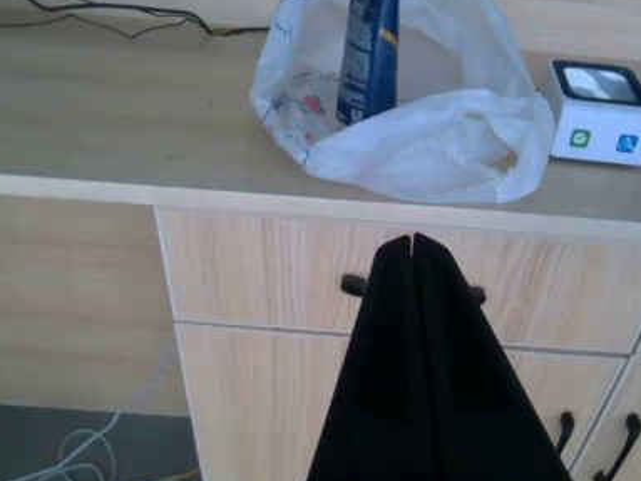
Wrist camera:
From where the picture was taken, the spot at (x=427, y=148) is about 413mm away.
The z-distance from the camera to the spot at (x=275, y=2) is 820mm.
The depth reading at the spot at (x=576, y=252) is 449mm.
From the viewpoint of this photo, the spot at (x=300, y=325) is 526mm away.
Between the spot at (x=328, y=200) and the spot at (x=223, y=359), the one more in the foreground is the spot at (x=328, y=200).
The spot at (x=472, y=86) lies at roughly 549mm from the camera.
